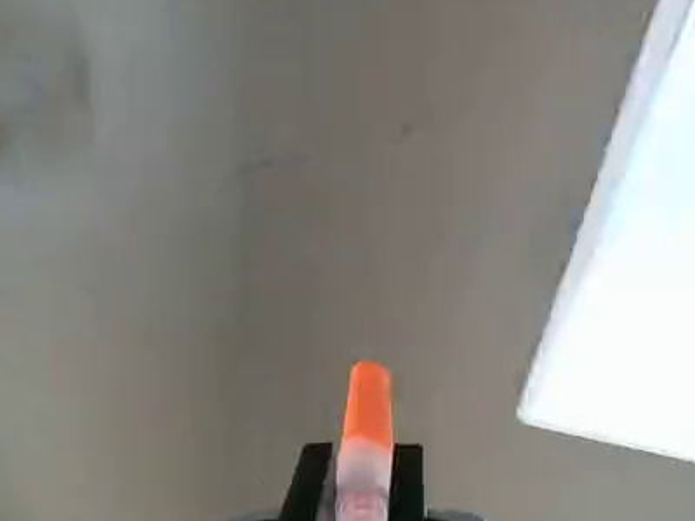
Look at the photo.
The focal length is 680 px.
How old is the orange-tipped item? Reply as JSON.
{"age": null, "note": "can't tell from the photo"}
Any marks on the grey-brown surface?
Yes, a few faint dark smudges.
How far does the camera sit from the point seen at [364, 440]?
6.3 in.
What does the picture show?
A gripper holds an orange-tipped object above a plain grey-brown surface, with a bright white flat-sided object at the right edge.
